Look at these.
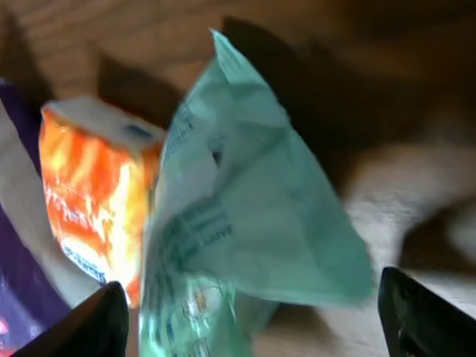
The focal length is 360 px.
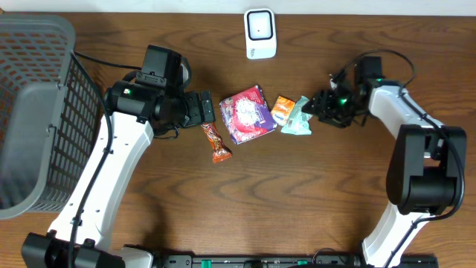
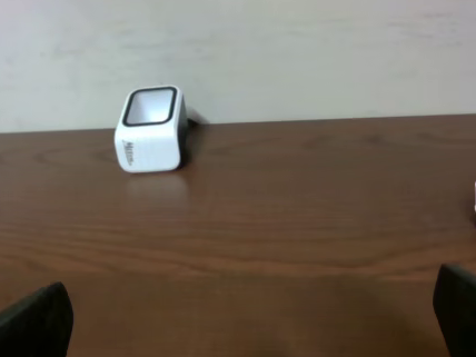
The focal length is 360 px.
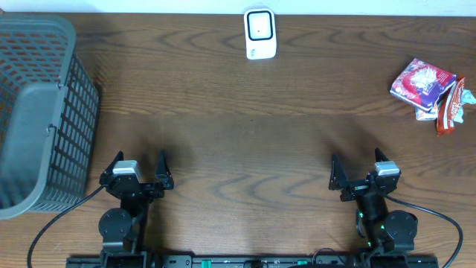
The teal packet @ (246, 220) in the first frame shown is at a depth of 3 inches.
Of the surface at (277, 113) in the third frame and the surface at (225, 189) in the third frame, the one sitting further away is the surface at (277, 113) in the third frame.
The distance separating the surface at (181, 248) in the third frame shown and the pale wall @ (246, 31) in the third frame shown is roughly 14 inches.
